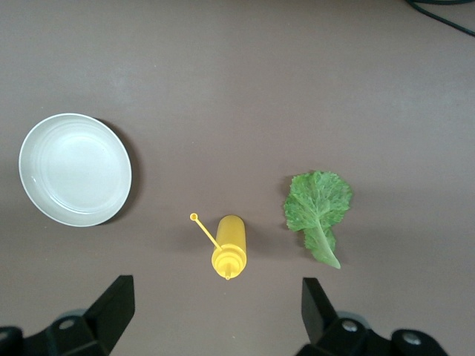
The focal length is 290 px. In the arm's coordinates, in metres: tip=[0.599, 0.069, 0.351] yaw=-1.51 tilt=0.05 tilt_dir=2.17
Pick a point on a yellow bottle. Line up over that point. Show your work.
Yellow bottle: pixel (228, 259)
Spot straight below the gripper: (240, 184)
Offset right in the image ≈ -0.013 m
Offset up in the image ≈ -0.075 m
Image right, in the arm's axes = (cos(yaw), sin(yaw)) = (cos(-1.51), sin(-1.51)) = (0.061, -0.998)
Image up, in the arm's axes = (-sin(yaw), cos(yaw)) = (0.998, 0.061)
Move = offset right × image right + offset up × image up = -0.013 × (0.061, -0.998) + (-0.075) × (0.998, 0.061) = (-0.076, 0.008) m
Target = tip + move = (0.599, 0.069) + (-0.076, 0.008) = (0.523, 0.077) m
Distance to move = √((-0.076)² + 0.008²) = 0.076 m
Lined up to begin with (within 0.02 m)? 0.076 ≥ 0.02, so no
